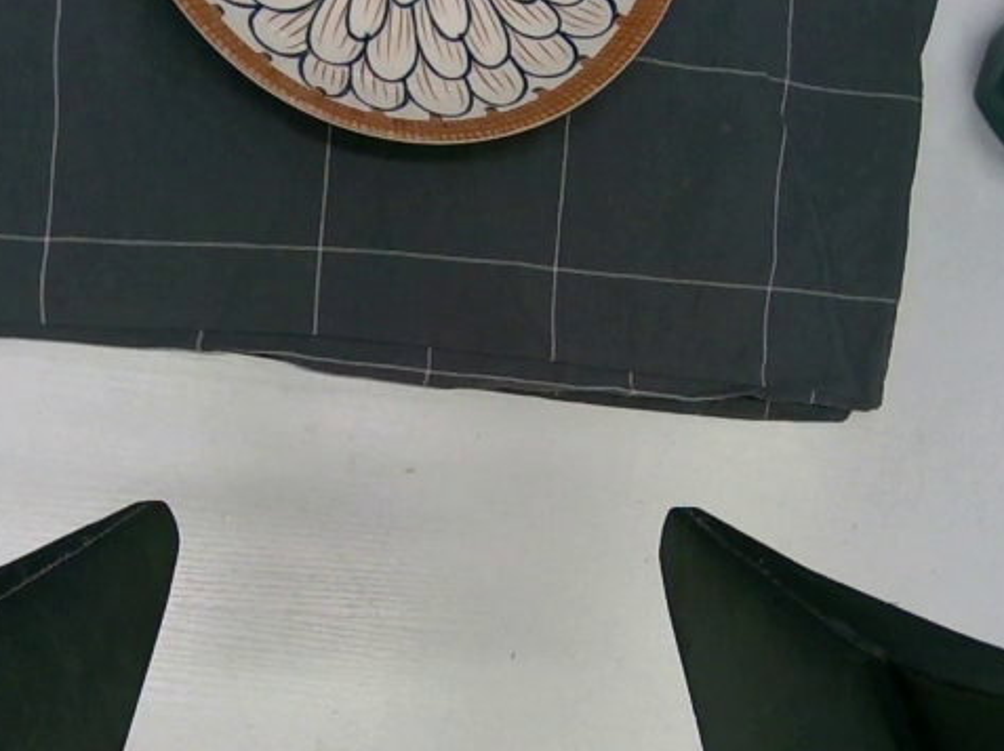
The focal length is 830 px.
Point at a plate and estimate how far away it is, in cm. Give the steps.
Pixel: (436, 26)
Opposite edges: (196, 26), (655, 26)
Size in the image = 655 − 196 = 459 px
True size ≈ 16.3 cm
Distance from the camera = focal length × true size / size in the image = 830 × 16.3 / 459 = 29.5 cm
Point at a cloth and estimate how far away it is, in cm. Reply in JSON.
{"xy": [24, 156], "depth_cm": 28.7}
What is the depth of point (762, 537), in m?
0.372
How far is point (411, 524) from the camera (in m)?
0.336
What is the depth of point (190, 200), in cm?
29.8
